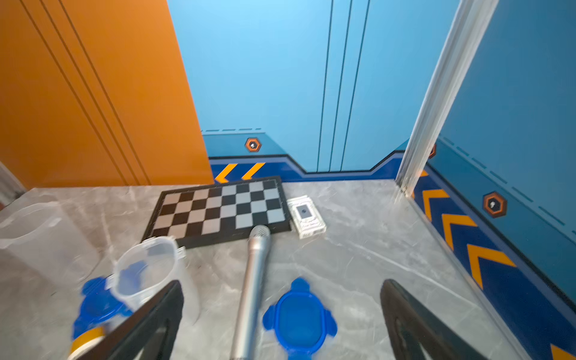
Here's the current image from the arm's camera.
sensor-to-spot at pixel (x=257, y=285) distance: 0.348 metres
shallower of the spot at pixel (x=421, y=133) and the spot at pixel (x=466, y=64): the spot at pixel (x=466, y=64)
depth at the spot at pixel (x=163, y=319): 0.082 metres
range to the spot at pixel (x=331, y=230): 0.469 metres
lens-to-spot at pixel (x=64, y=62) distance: 0.440 metres
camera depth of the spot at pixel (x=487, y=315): 0.334 metres
